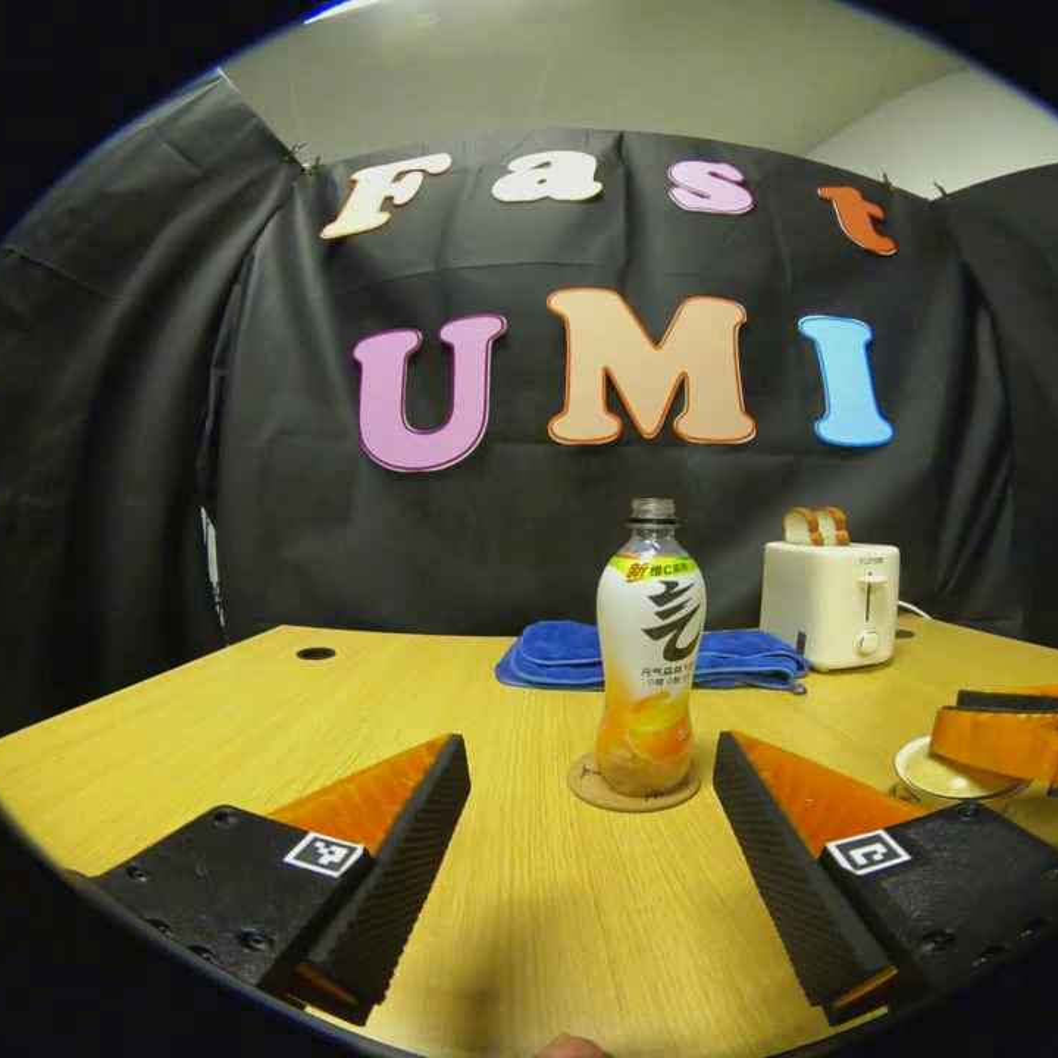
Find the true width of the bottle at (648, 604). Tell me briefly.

Best guess: 5.2 cm.

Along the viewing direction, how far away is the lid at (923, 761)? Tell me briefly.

Somewhere near 18.9 cm.

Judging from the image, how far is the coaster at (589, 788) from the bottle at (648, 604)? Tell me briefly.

Somewhere around 14.7 cm.

